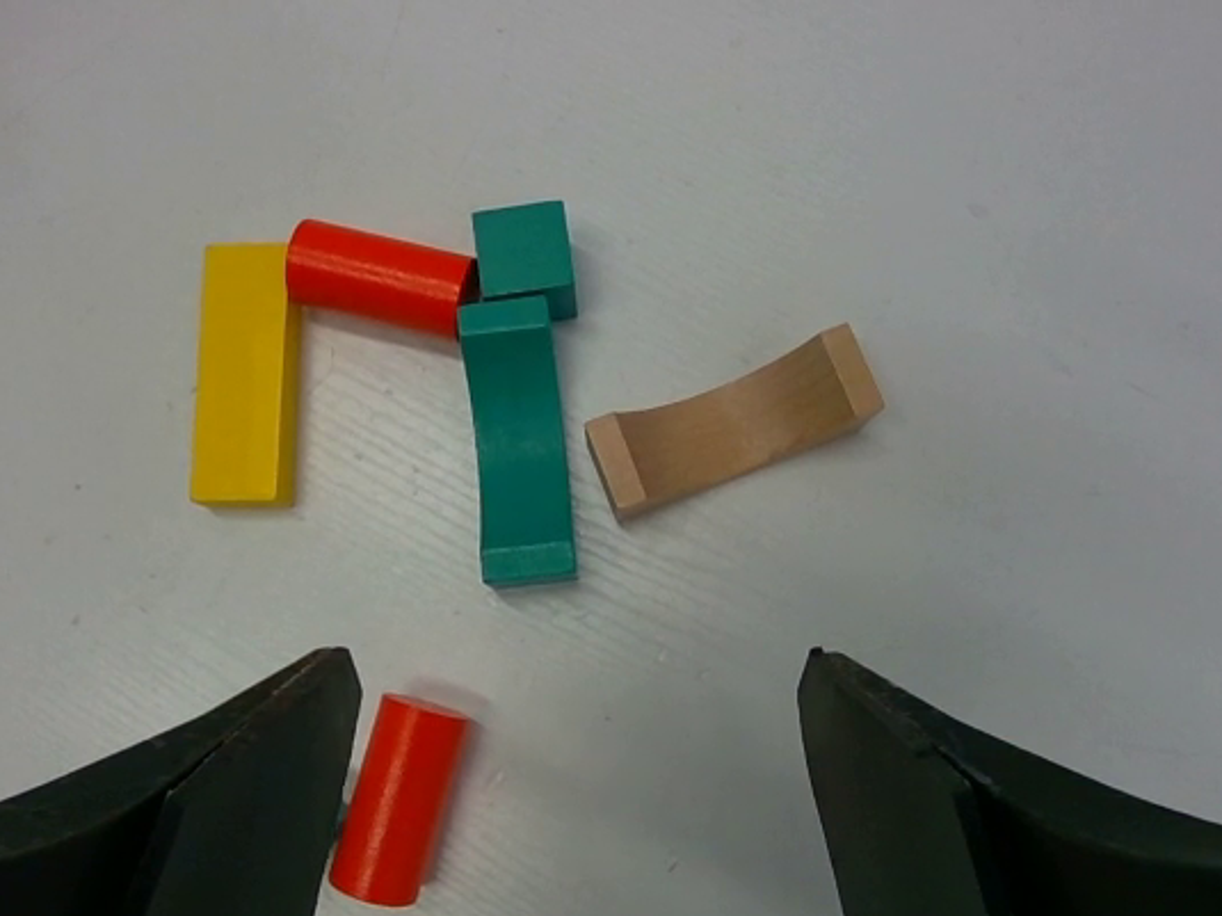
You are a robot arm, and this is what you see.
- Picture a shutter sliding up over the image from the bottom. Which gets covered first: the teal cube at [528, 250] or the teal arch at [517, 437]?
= the teal arch
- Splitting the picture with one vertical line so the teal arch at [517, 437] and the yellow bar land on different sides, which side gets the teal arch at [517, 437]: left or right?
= right
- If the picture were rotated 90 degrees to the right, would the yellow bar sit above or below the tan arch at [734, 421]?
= above
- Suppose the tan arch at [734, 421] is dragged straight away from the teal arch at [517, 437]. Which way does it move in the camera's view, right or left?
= right
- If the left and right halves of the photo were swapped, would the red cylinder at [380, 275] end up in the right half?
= yes
